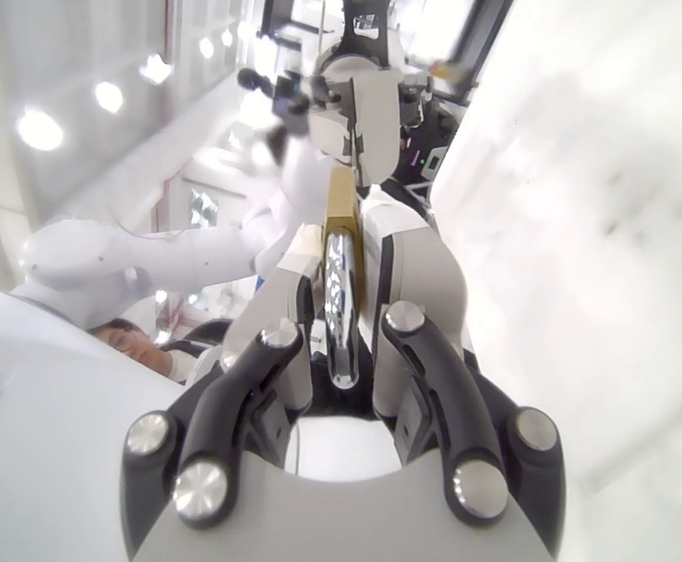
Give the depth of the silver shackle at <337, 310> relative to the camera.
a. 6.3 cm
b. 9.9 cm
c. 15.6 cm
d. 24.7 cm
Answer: b
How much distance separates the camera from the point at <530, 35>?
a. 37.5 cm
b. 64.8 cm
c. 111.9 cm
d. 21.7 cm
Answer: a
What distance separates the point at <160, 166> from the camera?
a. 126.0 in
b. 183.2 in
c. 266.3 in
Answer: b
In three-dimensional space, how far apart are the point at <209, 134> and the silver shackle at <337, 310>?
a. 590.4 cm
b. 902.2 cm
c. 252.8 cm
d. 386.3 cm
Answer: a
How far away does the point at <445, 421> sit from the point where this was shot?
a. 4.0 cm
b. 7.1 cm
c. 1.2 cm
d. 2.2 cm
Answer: b
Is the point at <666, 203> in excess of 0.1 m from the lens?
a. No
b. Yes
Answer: b
